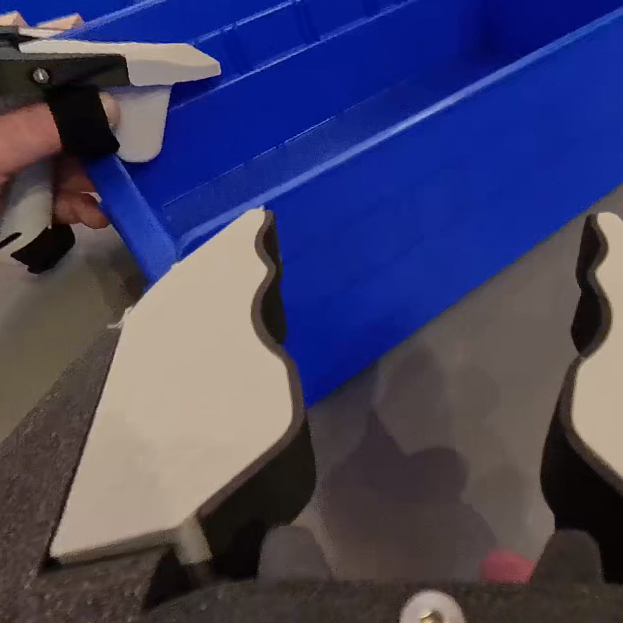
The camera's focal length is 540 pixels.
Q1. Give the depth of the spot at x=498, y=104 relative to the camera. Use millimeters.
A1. 165 mm

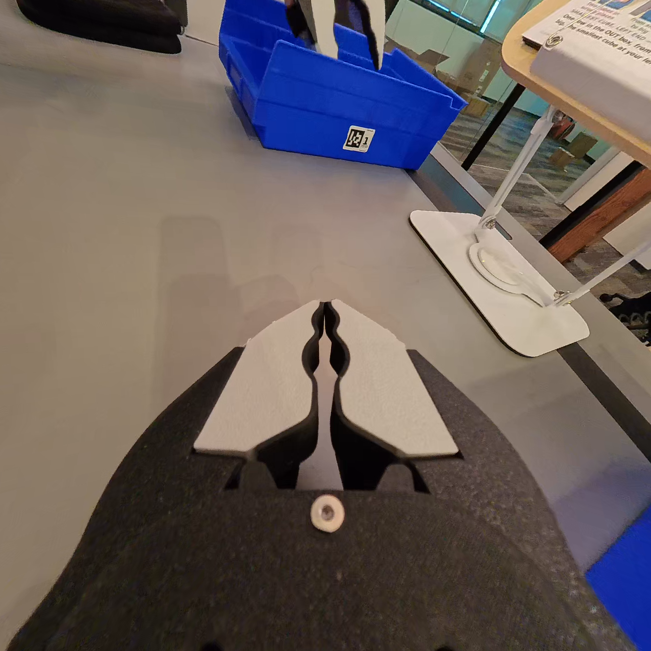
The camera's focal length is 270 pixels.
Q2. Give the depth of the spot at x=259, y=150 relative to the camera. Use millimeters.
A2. 339 mm

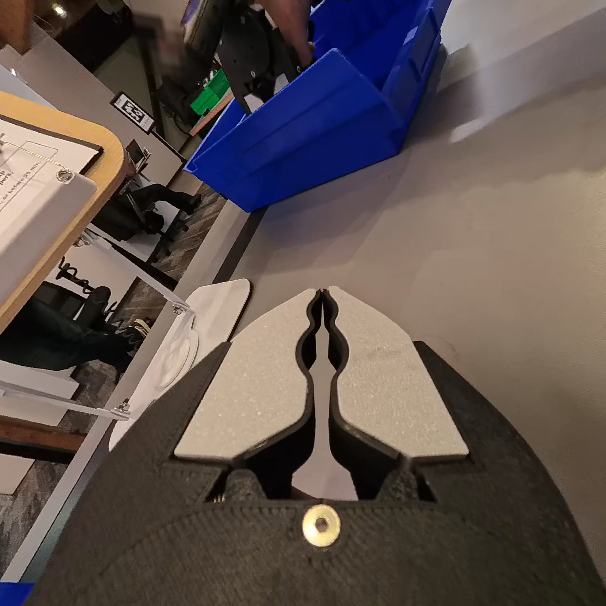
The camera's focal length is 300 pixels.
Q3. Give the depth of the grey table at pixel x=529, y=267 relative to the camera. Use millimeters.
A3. 148 mm

